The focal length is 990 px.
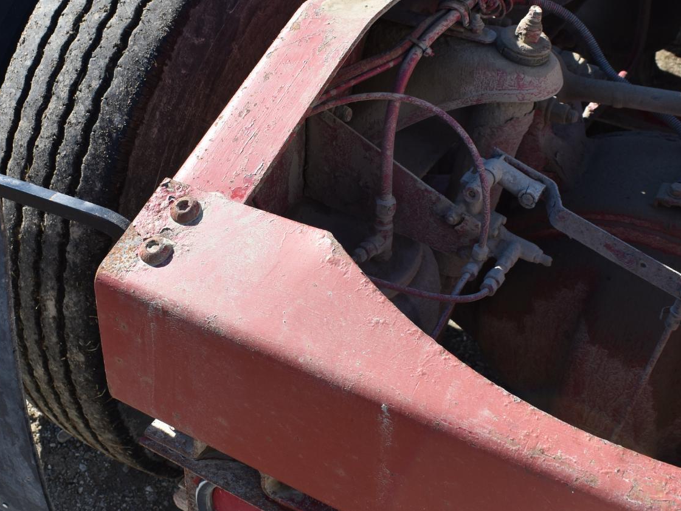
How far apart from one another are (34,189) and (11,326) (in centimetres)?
22

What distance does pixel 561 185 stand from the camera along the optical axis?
91.1 inches

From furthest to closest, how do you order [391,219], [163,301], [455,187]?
[455,187] > [391,219] > [163,301]

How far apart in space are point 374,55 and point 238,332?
3.18ft

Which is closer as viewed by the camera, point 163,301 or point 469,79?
point 163,301

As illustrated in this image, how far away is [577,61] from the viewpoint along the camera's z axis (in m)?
2.30

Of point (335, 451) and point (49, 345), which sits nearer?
point (335, 451)

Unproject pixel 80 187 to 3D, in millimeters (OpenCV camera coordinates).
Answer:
(-476, -125, 1787)

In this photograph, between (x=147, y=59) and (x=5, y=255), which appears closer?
(x=5, y=255)

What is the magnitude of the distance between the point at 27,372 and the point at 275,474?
836 mm

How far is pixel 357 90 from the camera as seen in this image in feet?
6.83

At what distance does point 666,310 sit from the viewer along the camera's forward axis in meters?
1.84

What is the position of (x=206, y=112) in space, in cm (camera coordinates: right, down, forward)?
(-26, -28, 191)

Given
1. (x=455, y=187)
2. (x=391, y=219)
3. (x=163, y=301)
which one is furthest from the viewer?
(x=455, y=187)

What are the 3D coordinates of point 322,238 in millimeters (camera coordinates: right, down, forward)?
(-25, -23, 1355)

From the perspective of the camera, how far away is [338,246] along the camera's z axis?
4.42 ft

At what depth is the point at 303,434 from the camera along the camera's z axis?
1324 millimetres

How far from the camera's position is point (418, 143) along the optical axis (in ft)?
7.03

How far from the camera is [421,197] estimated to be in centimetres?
181

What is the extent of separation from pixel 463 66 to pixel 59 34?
2.60 ft

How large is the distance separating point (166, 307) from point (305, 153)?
0.64 m

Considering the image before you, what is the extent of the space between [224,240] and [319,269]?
14cm

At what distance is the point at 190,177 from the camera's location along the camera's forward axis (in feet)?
4.78
